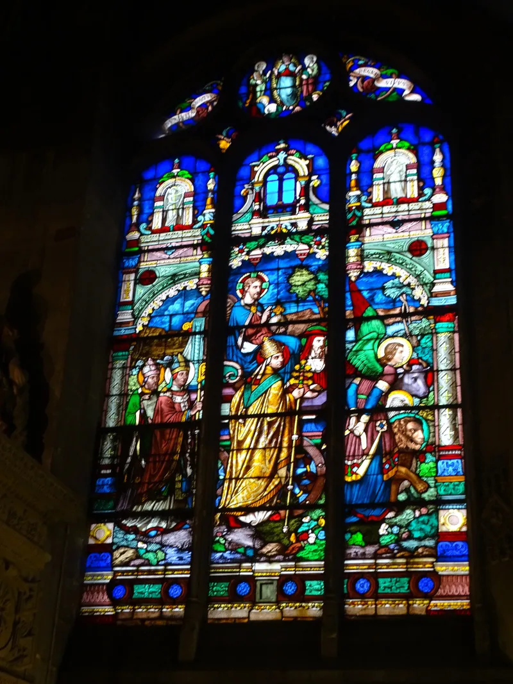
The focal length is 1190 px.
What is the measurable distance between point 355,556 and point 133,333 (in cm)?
271

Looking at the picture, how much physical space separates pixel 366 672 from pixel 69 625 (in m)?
2.21

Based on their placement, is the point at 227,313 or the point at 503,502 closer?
the point at 503,502

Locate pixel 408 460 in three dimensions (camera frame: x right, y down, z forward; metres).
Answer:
(1.07, 0.84, 8.44)

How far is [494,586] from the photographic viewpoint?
7.72 metres

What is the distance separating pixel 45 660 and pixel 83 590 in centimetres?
76

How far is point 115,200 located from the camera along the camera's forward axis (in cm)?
1024

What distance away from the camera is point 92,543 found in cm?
884

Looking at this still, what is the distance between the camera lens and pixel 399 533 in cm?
821

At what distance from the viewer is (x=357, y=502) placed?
8406 mm

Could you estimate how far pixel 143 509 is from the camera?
8.83m

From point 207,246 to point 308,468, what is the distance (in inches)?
88.7

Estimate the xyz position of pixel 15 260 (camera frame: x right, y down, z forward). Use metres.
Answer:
(-1.94, -0.66, 9.62)

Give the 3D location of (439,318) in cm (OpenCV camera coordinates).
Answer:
(138, -18, 898)

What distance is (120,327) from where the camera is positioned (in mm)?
9766

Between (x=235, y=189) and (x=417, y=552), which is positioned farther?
(x=235, y=189)

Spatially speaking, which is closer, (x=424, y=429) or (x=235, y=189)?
(x=424, y=429)

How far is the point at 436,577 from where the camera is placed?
26.3ft

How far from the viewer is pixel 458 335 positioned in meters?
8.78

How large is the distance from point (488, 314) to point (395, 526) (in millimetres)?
1699

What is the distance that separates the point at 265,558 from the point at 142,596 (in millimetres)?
933
